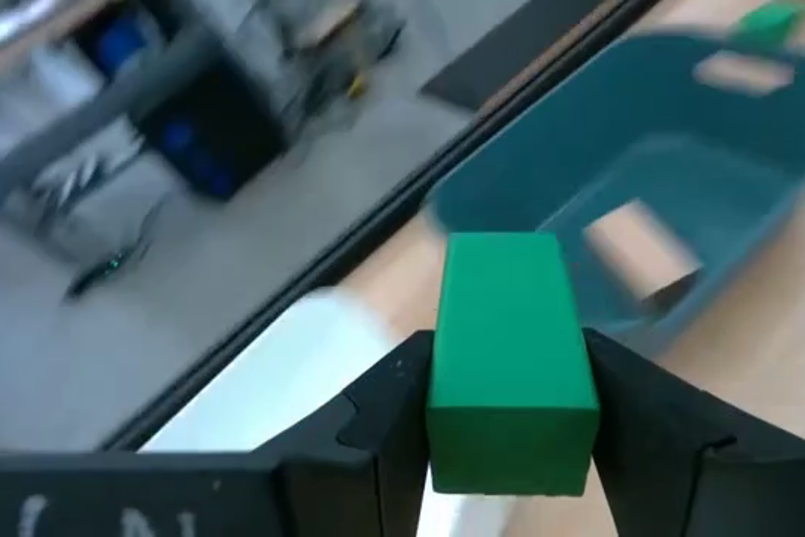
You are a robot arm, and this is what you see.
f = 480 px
**Question:** Set the gripper width for the green rectangular wooden block seen at x=512, y=366: how wide is it? Roughly is fine.
**Answer:** ~3 cm

**Question:** i need the depth for the green rectangular wooden block seen at x=512, y=366
Roughly is fine.
**Answer:** ~9 cm

